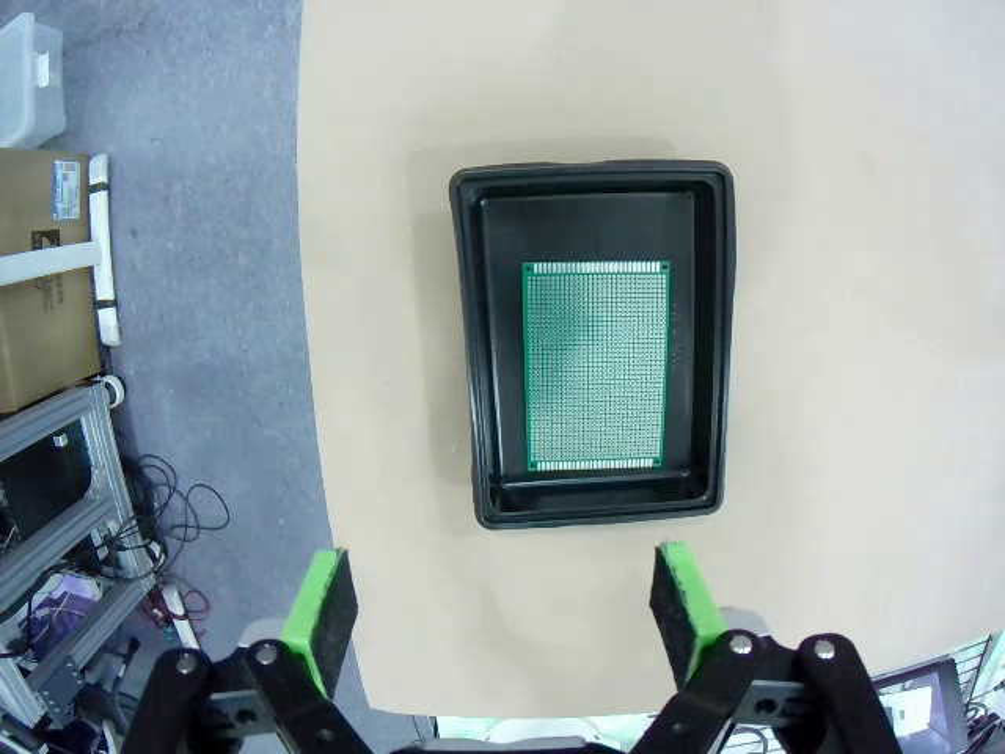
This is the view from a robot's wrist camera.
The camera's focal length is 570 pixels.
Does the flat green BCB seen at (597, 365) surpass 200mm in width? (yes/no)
no
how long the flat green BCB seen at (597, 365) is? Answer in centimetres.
~11.9cm
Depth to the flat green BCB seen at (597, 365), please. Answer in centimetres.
~30.9cm
